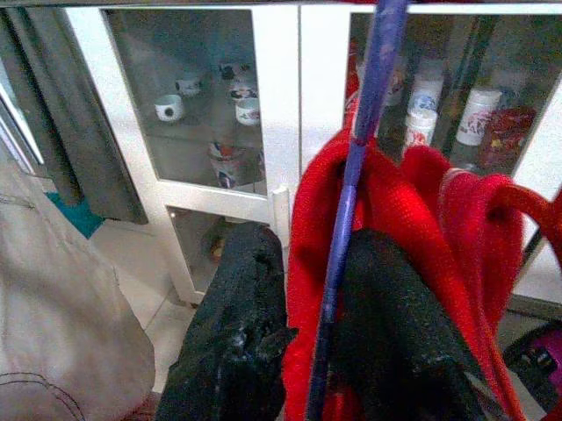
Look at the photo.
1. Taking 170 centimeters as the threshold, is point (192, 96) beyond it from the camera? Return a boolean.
False
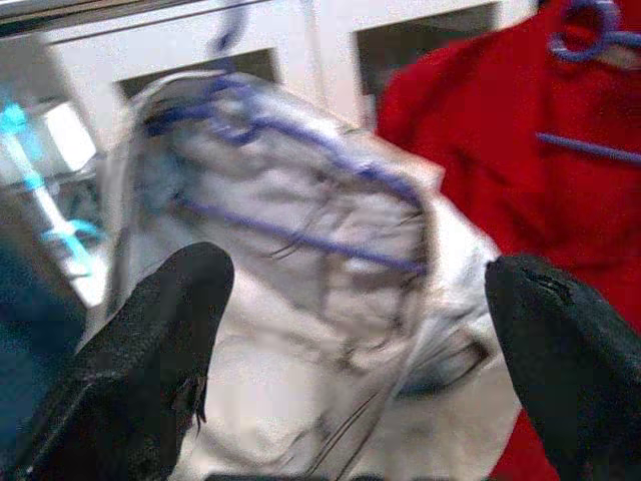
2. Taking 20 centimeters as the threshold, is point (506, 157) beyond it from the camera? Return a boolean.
True
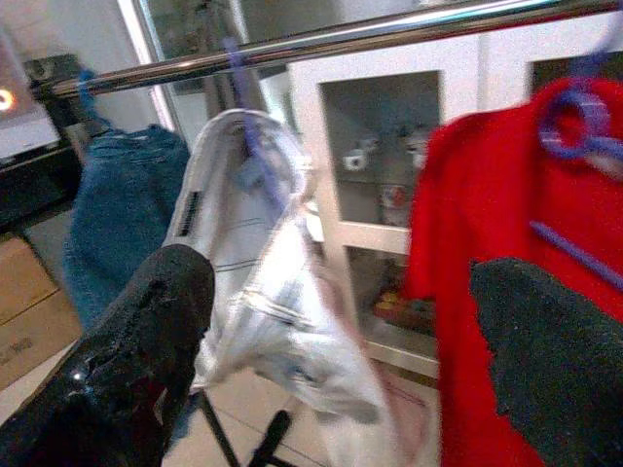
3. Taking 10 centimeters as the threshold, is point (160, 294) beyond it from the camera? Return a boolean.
False
